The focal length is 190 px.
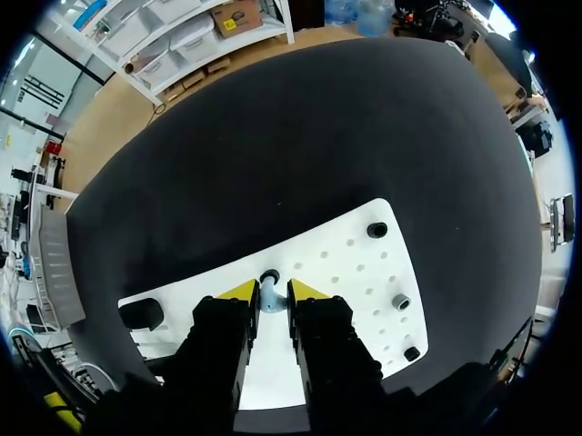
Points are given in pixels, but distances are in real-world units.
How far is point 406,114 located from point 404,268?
13.9 centimetres

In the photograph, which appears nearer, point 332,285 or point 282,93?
point 332,285

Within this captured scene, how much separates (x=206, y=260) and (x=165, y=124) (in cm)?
16.0

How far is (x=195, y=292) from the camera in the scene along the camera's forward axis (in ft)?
0.453

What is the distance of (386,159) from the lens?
0.136m

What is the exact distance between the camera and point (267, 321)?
12.7 cm

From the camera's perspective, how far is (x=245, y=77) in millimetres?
167

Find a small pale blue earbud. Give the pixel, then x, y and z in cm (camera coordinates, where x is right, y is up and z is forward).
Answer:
[271, 300], at (-0.4, -4.8, 9.7)

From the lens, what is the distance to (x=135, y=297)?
15.0 centimetres

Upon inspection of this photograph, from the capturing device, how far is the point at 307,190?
0.470 ft

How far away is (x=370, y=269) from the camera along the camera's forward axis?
0.399ft

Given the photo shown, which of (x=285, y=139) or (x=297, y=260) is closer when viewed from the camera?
(x=297, y=260)

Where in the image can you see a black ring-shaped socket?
(269,273)

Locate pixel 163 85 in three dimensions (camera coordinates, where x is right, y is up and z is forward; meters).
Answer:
(-0.857, 0.931, 0.994)

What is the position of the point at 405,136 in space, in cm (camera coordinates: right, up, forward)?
(11.2, 6.7, 13.5)

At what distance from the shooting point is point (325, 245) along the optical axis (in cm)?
12.9

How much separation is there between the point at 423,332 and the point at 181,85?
1699mm

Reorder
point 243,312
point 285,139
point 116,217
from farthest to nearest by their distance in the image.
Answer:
point 116,217 → point 285,139 → point 243,312

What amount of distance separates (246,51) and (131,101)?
1.259 m
